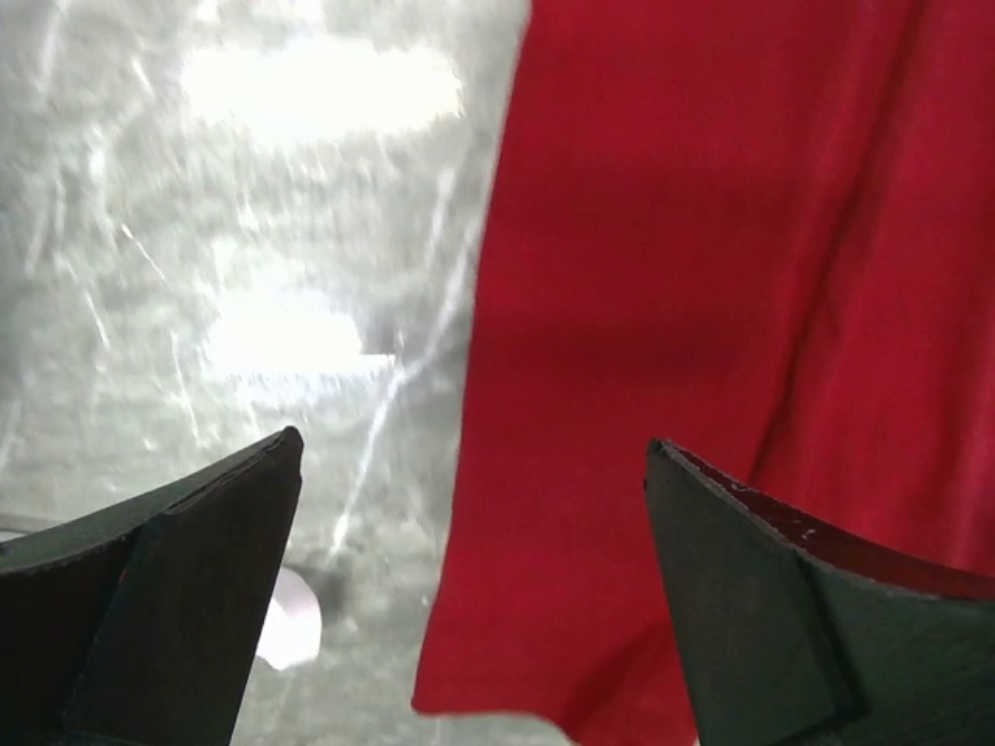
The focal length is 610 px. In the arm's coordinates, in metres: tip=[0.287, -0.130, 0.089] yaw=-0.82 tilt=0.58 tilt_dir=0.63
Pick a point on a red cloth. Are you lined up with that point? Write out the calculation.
Red cloth: at (737, 264)
Going straight down, the gripper lands at: (465, 362)
Gap right in the image ~ 0.096 m
Gap up in the image ~ 0.035 m
Image right, in the arm's axes = (cos(yaw), sin(yaw)) = (cos(-0.82), sin(-0.82)) = (0.682, -0.731)
Image up, in the arm's axes = (-sin(yaw), cos(yaw)) = (0.731, 0.682)
Move = gap right * image right + gap up * image up = 0.096 * (0.682, -0.731) + 0.035 * (0.731, 0.682) = (0.091, -0.046) m
Target = tip + move = (0.287, -0.130) + (0.091, -0.046) = (0.378, -0.176) m
Length of the move = sqrt(0.091**2 + (-0.046)**2) = 0.102 m
Lined up (within 0.02 m)? 0.102 >= 0.02, so no
